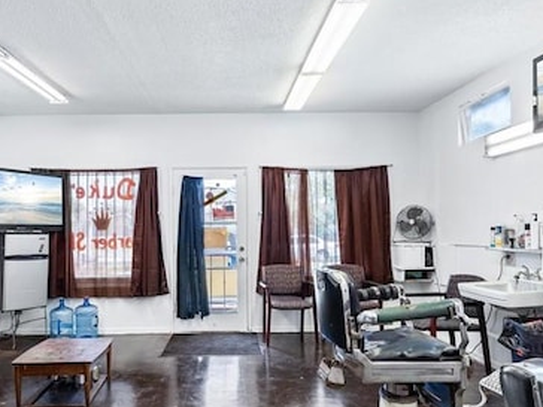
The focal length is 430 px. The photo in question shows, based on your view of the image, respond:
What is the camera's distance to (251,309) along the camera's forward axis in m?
5.22

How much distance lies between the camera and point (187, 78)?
4.03 m

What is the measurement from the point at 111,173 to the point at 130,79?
151cm

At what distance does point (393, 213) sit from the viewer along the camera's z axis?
5.44m

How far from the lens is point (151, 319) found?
5082 millimetres

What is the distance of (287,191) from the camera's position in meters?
5.27

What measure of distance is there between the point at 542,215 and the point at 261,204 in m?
2.81

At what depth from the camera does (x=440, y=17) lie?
3109mm

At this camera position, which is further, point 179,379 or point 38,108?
point 38,108

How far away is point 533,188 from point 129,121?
426 cm

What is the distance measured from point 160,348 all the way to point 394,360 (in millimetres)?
2996

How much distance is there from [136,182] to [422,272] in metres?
3.58

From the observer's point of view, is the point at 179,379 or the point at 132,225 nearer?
the point at 179,379

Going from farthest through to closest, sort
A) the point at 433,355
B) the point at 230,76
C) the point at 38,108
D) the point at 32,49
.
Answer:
the point at 38,108 → the point at 230,76 → the point at 32,49 → the point at 433,355

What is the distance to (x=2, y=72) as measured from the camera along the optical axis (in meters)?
3.69

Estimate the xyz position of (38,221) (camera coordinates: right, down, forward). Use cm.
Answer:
(-266, 21, 457)

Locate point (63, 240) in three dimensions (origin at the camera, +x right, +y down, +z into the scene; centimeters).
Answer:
(-255, 46, 492)

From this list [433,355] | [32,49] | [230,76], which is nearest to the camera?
[433,355]

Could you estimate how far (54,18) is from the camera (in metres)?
2.79

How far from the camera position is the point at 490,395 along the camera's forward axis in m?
3.31

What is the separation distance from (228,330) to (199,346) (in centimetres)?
73

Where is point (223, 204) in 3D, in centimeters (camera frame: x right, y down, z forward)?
(-63, 3, 531)

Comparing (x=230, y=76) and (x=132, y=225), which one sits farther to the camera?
(x=132, y=225)
